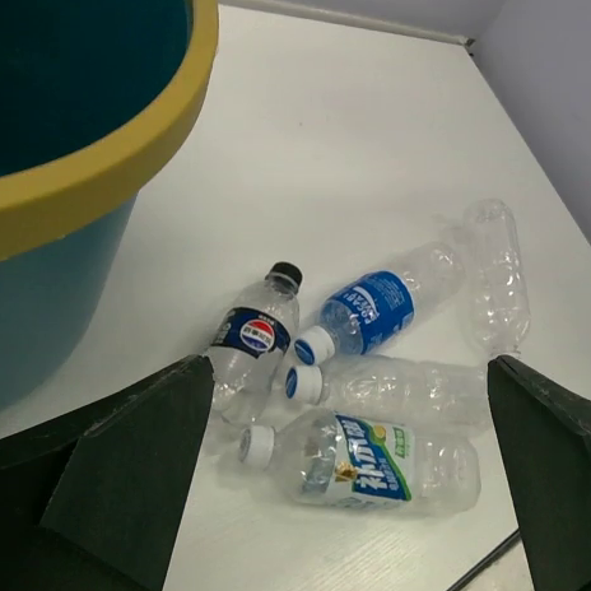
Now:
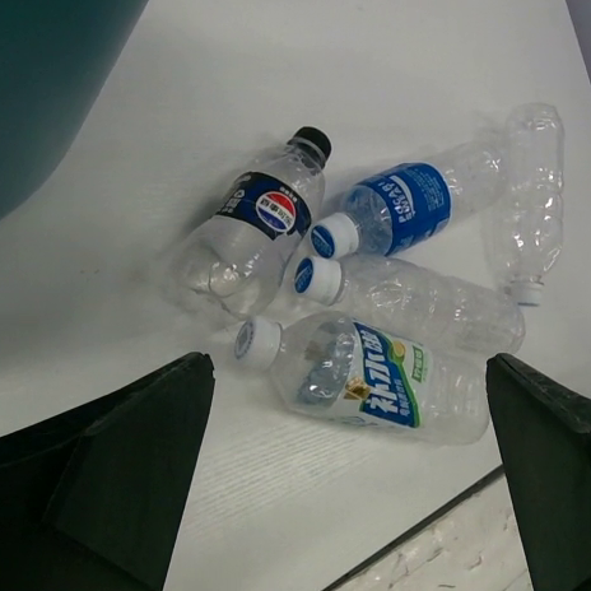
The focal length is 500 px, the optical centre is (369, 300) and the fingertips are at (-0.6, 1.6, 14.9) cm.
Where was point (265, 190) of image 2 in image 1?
[246, 320]
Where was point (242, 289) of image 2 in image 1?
[238, 403]
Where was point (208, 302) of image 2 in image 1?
[213, 418]
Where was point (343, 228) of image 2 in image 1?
[318, 338]
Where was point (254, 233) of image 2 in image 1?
[241, 356]
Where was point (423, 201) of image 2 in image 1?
[384, 303]
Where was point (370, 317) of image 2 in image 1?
[352, 408]
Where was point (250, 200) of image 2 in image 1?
[235, 330]
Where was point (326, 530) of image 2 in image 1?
out of view
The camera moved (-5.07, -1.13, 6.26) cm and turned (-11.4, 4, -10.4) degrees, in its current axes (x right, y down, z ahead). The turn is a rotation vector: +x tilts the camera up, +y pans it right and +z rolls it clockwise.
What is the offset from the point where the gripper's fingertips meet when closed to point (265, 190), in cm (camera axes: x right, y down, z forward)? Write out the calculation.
Same point in image 1: (246, 320)
Lens distortion: small
Without the rotation = (246, 320) rotated by (11.4, -4, 10.4) degrees = (214, 193)
Parallax in x = 214 − 265 = -51 px
Pixels from centre = 214 − 369 = -155 px
Depth = (focal length × move right − pixels from centre × move ahead) / parallax = (500 × (-5.07) − (-155) × 6.26) / (-51) = (-2535 − (-970.3)) / (-51) = -1564.7 / (-51) = 30.7 cm
Right of the camera = (x − centre x) × depth / focal length = (265 − 369) × 30.7 / 500 = -6.4 cm
Down from the camera = (y − centre y) × depth / focal length = (190 − 300) × 30.7 / 500 = -6.8 cm
From the fingertips = (right, down, depth) − fingertips = (-6.4, -6.8, 30.7) − (-0.6, 1.6, 14.9) = (-5.8, -8.4, 15.8) cm
Would closing now pinch that exact spot? no
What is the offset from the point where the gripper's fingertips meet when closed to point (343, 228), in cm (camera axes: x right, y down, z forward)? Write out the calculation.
Same point in image 1: (318, 338)
Lens distortion: small
Without the rotation = (318, 338) rotated by (11.4, -4, 10.4) degrees = (285, 225)
Parallax in x = 285 − 343 = -58 px
Pixels from centre = 285 − 369 = -84 px
Depth = (focal length × move right − pixels from centre × move ahead) / parallax = (500 × (-5.07) − (-84) × 6.26) / (-58) = (-2535 − (-525.84)) / (-58) = -2009.16 / (-58) = 34.6 cm
Right of the camera = (x − centre x) × depth / focal length = (343 − 369) × 34.6 / 500 = -1.8 cm
Down from the camera = (y − centre y) × depth / focal length = (228 − 300) × 34.6 / 500 = -5.0 cm
From the fingertips = (right, down, depth) − fingertips = (-1.8, -5.0, 34.6) − (-0.6, 1.6, 14.9) = (-1.2, -6.6, 19.7) cm
Would closing now pinch that exact spot? no
